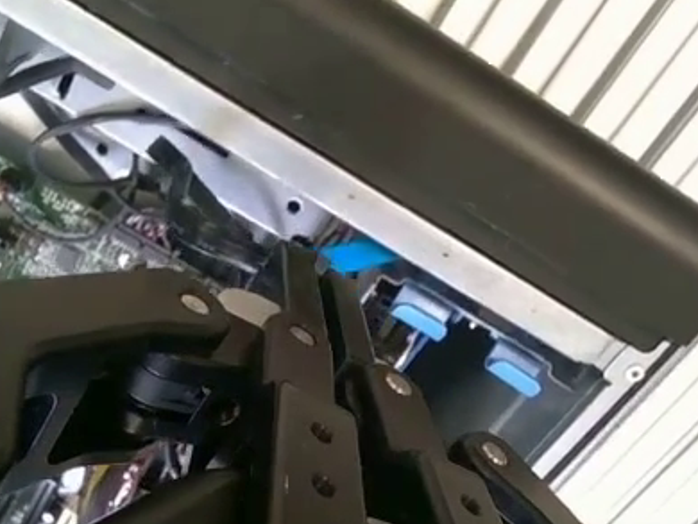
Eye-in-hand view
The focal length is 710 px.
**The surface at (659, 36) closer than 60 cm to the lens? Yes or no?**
Yes

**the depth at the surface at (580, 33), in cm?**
Approximately 32.6 cm.

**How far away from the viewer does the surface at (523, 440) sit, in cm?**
Looks like 22.3 cm.

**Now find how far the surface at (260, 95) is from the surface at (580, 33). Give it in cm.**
My estimate is 20.6 cm.

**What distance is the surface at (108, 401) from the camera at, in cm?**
It's about 10.4 cm away.

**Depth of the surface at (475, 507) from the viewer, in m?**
0.095 m or so.

